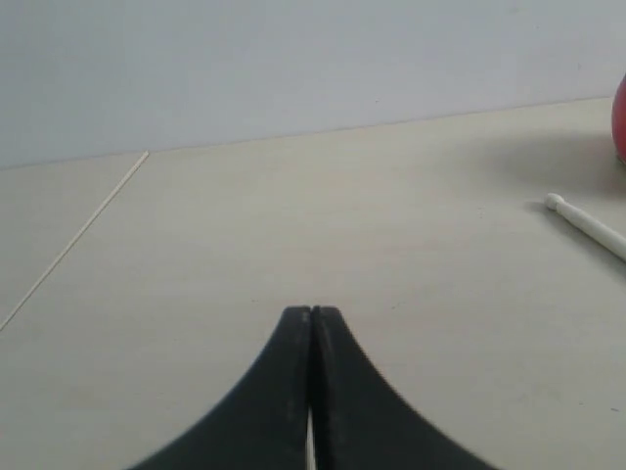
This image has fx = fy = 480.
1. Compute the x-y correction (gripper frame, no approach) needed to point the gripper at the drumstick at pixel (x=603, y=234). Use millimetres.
right by 238 mm, down by 84 mm
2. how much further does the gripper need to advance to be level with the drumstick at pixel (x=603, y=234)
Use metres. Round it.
0.27 m
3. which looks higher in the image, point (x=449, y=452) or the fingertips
the fingertips
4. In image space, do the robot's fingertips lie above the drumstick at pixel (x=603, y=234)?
no
